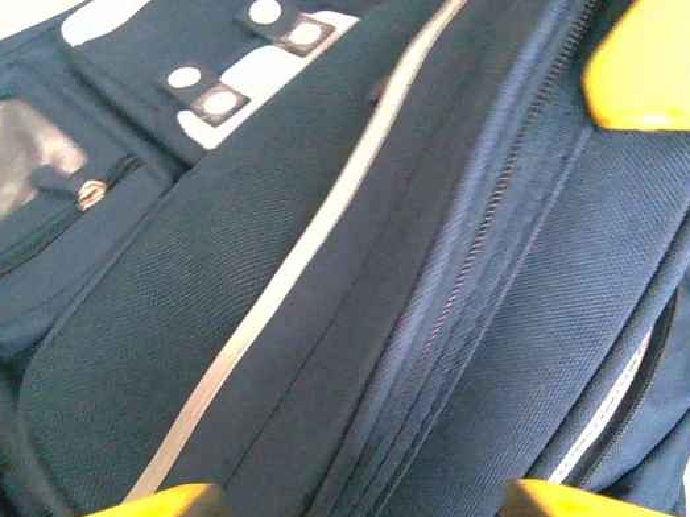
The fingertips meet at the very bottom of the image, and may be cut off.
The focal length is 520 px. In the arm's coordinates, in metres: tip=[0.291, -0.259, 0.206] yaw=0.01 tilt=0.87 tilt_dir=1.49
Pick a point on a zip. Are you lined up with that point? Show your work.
Zip: pixel (89, 191)
Going straight down, the gripper lands at: (349, 513)
Error right in the picture ~ -0.118 m
Error up in the picture ~ 0.149 m
Picture right, in the arm's axes = (cos(yaw), sin(yaw)) = (cos(0.01), sin(0.01)) = (1.000, 0.010)
Picture up, in the arm's axes = (-sin(yaw), cos(yaw)) = (-0.010, 1.000)
Move = error right * picture right + error up * picture up = -0.118 * (1.000, 0.010) + 0.149 * (-0.010, 1.000) = (-0.119, 0.148) m
Goal = tip + move = (0.291, -0.259) + (-0.119, 0.148) = (0.172, -0.111) m
Distance to move = sqrt((-0.119)**2 + 0.148**2) = 0.190 m
Lined up (within 0.02 m)? 0.190 >= 0.02, so no
